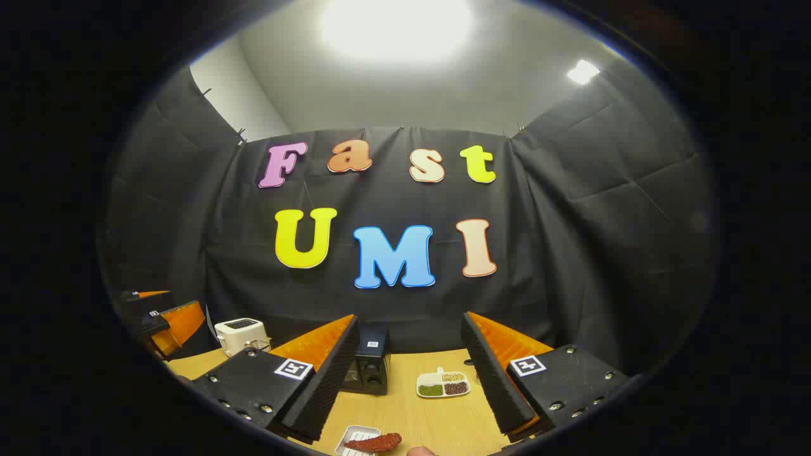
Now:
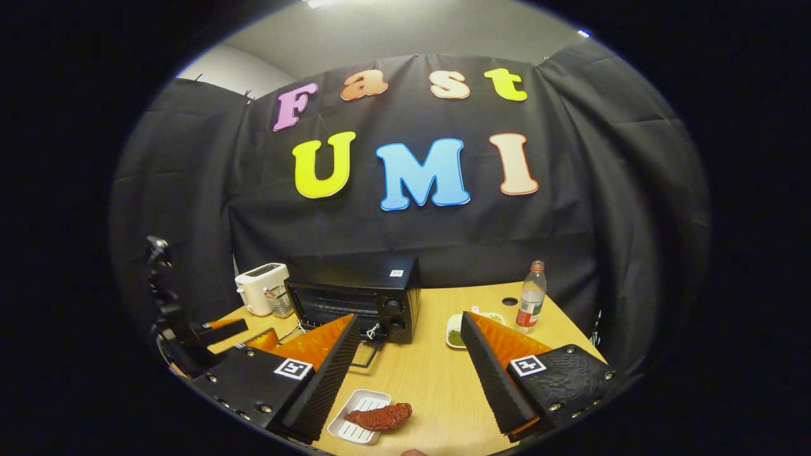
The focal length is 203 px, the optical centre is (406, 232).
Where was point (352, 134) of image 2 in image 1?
[334, 212]
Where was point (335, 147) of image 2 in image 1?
[316, 221]
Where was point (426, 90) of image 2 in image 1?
[405, 171]
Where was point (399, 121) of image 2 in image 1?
[378, 201]
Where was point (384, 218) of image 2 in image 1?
[357, 294]
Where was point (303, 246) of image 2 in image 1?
[279, 308]
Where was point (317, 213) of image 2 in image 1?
[294, 281]
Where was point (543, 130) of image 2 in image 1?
[505, 212]
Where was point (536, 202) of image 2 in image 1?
[494, 280]
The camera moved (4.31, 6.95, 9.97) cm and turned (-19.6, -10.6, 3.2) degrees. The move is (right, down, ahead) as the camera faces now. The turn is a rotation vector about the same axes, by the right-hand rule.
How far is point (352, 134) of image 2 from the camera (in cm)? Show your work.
In image 1: (334, 212)
Lens distortion: too large to triangulate
Estimated depth ≈ 74.5 cm
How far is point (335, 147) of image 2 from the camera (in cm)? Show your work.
In image 1: (316, 221)
Lens distortion: too large to triangulate
Estimated depth ≈ 75.9 cm
